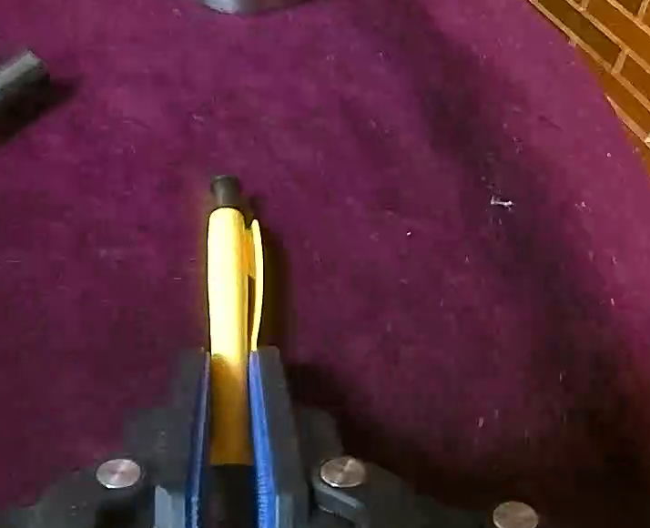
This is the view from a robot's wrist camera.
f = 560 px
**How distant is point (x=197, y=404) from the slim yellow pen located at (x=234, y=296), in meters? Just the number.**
0.043

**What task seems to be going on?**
Gripping a yellow pen

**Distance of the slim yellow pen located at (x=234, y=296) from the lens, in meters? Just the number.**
0.137

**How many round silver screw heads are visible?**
Three

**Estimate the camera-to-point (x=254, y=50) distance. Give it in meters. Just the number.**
0.200

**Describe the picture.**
A dark gripper with blue-lined jaws holds a yellow pen with a black tip over a purple cloth surface, with two partly visible dark or grey objects at the edges and a brick pattern in the upper right corner.

